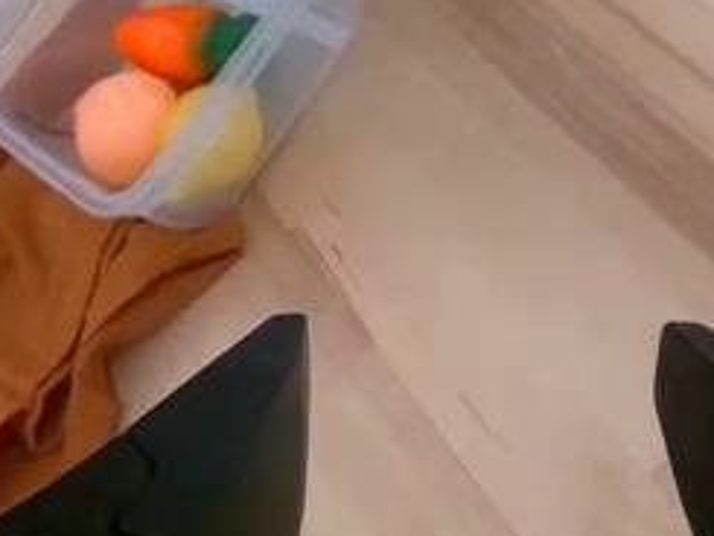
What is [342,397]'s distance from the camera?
0.372 meters

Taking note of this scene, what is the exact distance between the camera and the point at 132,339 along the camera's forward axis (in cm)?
42.3

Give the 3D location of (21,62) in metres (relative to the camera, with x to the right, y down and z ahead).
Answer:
(-0.169, -0.104, 0.477)

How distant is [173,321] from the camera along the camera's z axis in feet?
1.403

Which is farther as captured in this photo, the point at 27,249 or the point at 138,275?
the point at 27,249

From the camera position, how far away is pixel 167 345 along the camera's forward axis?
0.424 meters

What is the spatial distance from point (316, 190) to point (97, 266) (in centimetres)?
11.0

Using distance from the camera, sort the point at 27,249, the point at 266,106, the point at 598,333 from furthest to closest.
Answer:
the point at 27,249 → the point at 266,106 → the point at 598,333

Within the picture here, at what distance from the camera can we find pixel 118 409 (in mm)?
425

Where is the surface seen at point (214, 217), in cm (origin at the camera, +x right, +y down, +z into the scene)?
(-6.3, -2.3, 42.4)

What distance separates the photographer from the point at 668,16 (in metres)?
0.367

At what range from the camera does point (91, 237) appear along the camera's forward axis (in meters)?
0.452

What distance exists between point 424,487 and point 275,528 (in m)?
0.264

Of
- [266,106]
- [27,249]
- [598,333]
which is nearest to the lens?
[598,333]

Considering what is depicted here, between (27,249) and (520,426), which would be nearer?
(520,426)

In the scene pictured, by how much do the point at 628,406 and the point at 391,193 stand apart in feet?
0.440

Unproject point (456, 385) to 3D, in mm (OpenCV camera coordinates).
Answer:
(37, 43, 352)

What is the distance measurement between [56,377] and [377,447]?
0.158 metres

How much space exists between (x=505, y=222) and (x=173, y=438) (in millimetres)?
302

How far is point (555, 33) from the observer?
15.35 inches

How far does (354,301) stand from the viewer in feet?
1.270

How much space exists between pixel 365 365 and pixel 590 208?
4.13 inches
